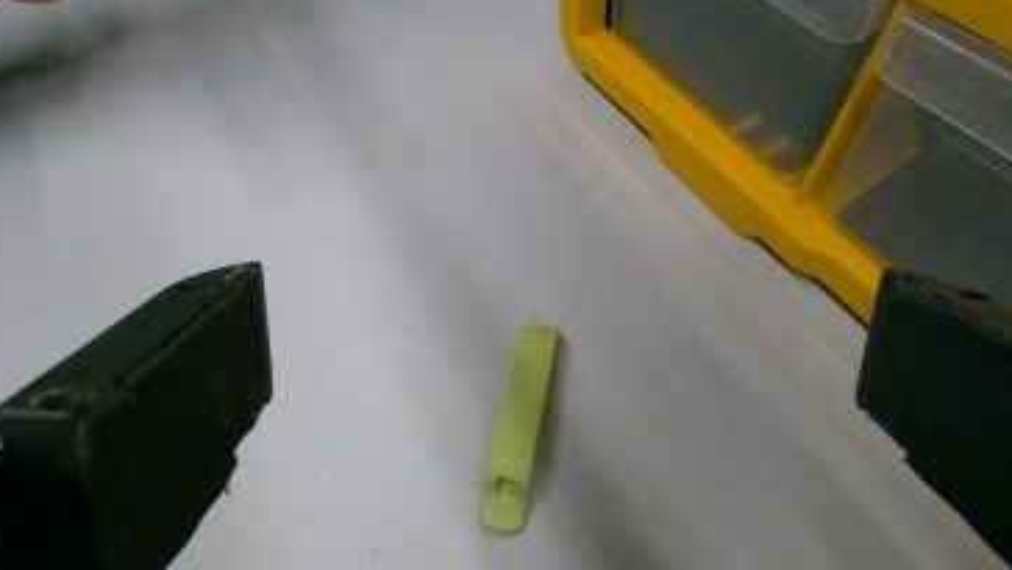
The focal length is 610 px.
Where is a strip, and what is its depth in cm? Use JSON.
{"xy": [521, 429], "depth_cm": 18.9}
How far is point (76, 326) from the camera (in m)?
0.235
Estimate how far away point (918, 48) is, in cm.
14.5
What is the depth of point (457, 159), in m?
0.269
